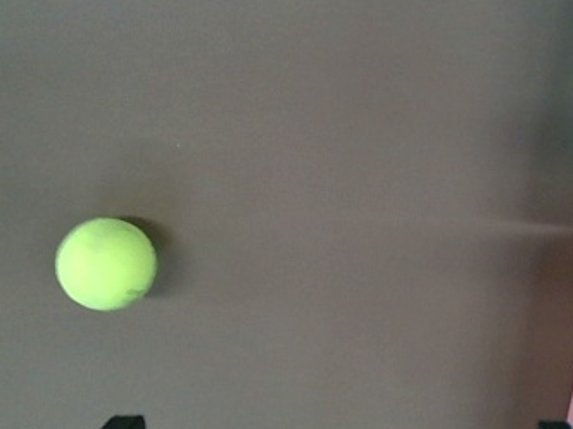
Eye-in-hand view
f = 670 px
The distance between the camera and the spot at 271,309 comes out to 54cm.
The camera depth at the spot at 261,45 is 46cm.
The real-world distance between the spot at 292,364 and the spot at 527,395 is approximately 20cm.
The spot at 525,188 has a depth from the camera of 47cm.
